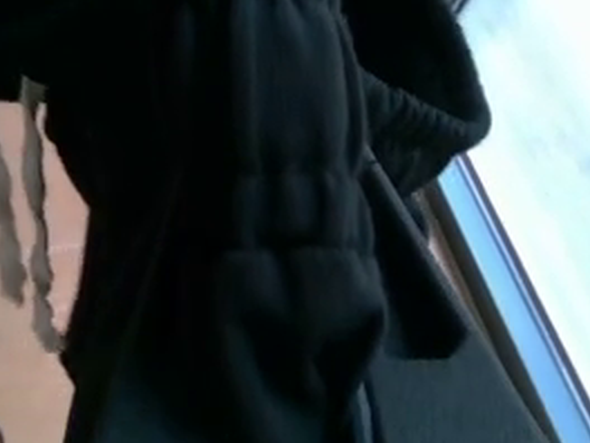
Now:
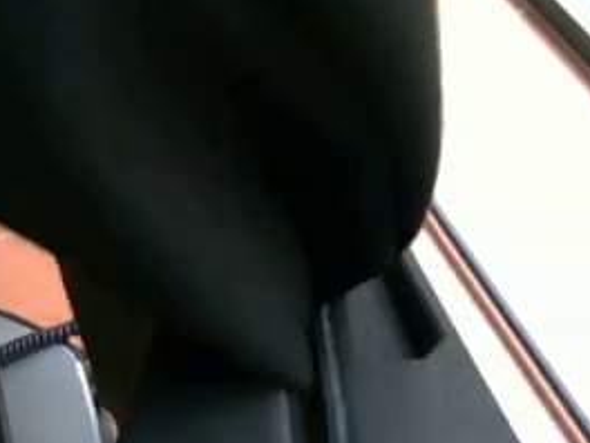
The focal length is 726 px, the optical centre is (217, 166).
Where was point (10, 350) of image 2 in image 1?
out of view
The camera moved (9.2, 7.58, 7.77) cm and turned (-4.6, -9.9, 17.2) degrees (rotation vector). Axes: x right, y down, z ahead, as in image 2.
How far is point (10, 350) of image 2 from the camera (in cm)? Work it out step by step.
In image 1: out of view, so can't triangulate
Depth by eye ≈ 86.4 cm
